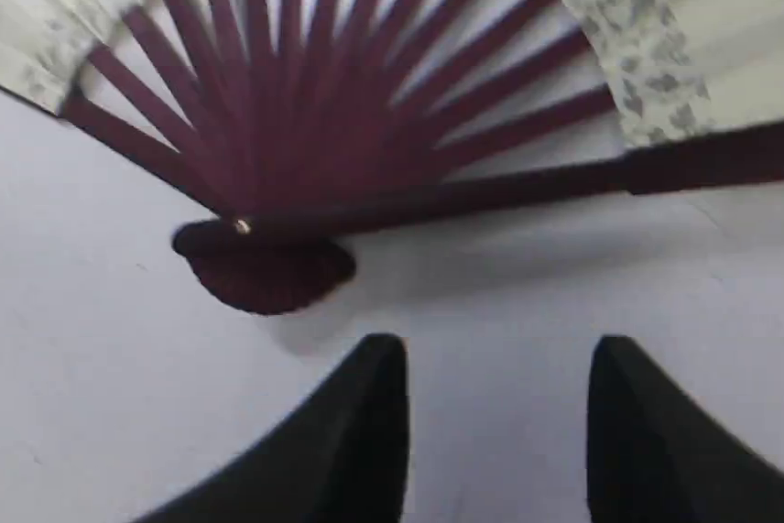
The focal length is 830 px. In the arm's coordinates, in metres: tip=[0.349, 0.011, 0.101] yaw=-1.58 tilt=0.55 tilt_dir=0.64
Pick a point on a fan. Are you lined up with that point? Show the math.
Fan: at (319, 92)
Where the gripper would land: (642, 339)
Gap right in the image ≈ -0.104 m
Gap up in the image ≈ 0.075 m
Image right, in the arm's axes = (cos(yaw), sin(yaw)) = (cos(-1.58), sin(-1.58)) = (-0.009, -1.000)
Image up, in the arm's axes = (-sin(yaw), cos(yaw)) = (1.000, -0.009)
Move = gap right · image right + gap up · image up = -0.104 · (-0.009, -1.000) + 0.075 · (1.000, -0.009) = (0.076, 0.103) m
Goal = tip + move = (0.349, 0.011) + (0.076, 0.103) = (0.425, 0.114) m
Length of the move = √(0.076² + 0.103²) = 0.128 m
Lined up (within 0.02 m)? 0.128 ≥ 0.02, so no
